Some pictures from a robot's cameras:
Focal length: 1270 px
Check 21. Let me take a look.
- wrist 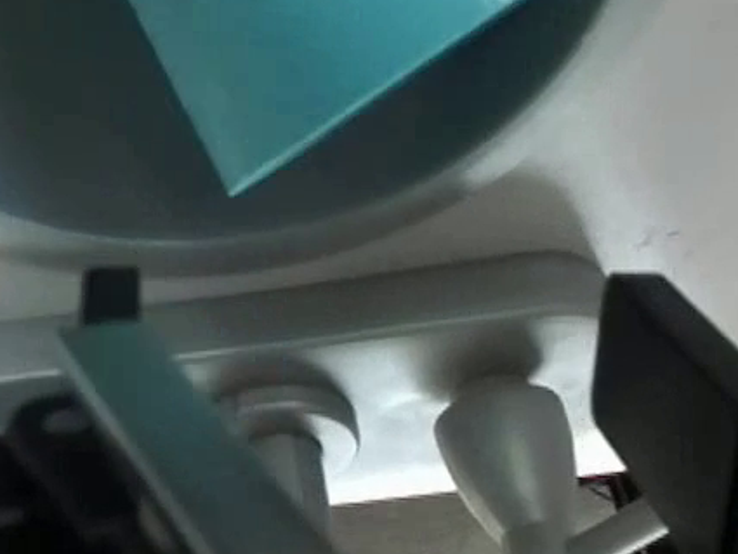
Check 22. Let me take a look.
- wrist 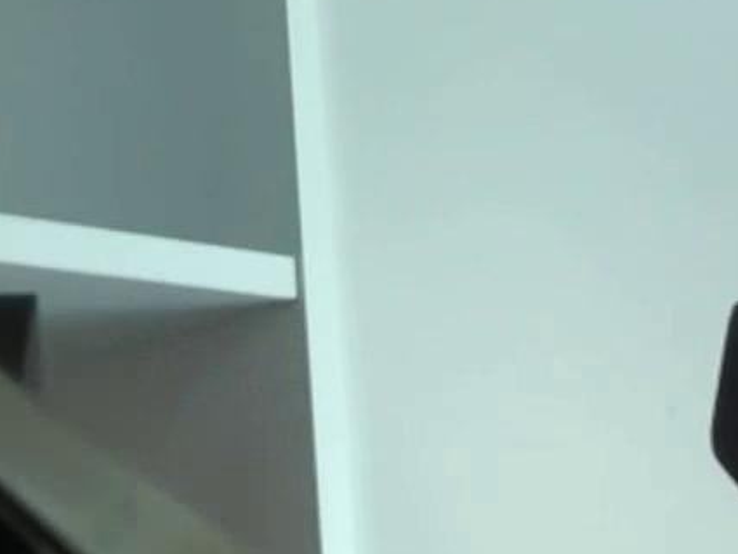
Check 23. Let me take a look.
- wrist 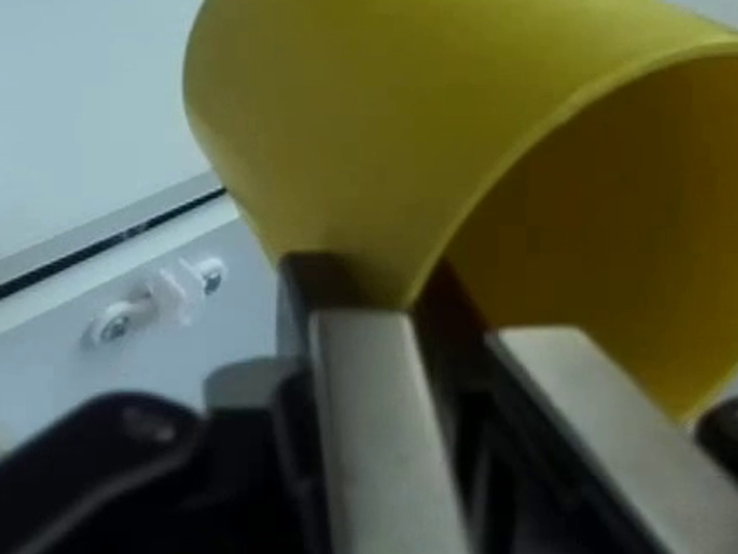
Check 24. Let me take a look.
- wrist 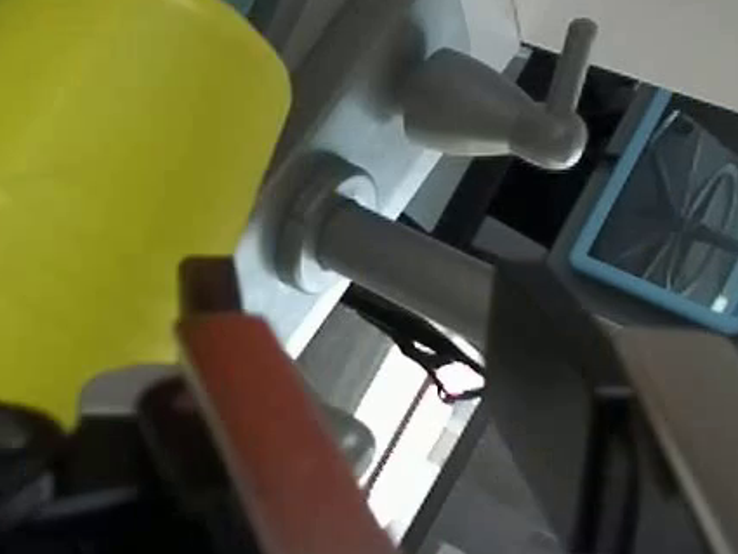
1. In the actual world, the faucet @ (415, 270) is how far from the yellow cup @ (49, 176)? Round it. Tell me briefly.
It comes to 17 centimeters.
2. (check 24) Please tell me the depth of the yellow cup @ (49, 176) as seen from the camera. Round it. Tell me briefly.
It's roughly 18 centimeters from the lens.
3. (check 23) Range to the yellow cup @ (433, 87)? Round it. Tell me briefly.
About 15 centimeters.
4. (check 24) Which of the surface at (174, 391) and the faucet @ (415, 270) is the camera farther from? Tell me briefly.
The faucet @ (415, 270) is further away.
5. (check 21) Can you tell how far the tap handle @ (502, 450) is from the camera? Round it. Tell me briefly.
The camera is 28 centimeters from the tap handle @ (502, 450).
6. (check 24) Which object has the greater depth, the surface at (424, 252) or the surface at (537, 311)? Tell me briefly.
It would be the surface at (424, 252).
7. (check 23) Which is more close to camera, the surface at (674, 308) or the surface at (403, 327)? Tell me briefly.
The surface at (403, 327), I think.
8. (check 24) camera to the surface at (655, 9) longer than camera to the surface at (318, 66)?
yes
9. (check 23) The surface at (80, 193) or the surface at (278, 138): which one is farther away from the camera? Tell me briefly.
I think the surface at (80, 193).
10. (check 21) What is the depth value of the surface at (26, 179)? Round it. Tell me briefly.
Roughly 24 centimeters from the viewpoint.
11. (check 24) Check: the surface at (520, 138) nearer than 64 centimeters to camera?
yes
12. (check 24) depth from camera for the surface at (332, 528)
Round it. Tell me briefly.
The surface at (332, 528) sits about 10 centimeters away.
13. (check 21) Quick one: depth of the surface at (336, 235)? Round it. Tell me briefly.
Estimated at 26 centimeters.
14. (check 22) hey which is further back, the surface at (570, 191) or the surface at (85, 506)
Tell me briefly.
The surface at (570, 191), I'd say.
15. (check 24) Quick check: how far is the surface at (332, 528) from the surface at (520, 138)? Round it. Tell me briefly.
Around 26 centimeters, point to point.
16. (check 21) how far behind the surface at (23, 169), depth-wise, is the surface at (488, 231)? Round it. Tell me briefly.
Looks like 4 centimeters.
